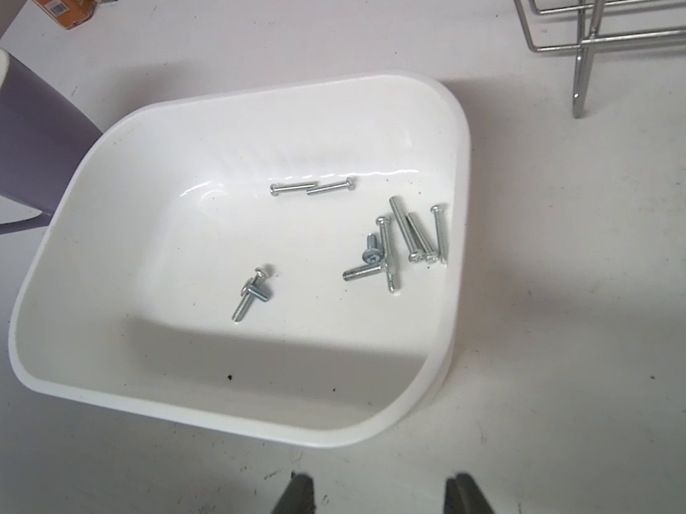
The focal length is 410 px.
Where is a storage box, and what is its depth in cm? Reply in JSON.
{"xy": [462, 148], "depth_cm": 17.2}
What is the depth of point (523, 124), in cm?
24.6
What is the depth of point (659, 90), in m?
0.226
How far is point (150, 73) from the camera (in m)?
0.401
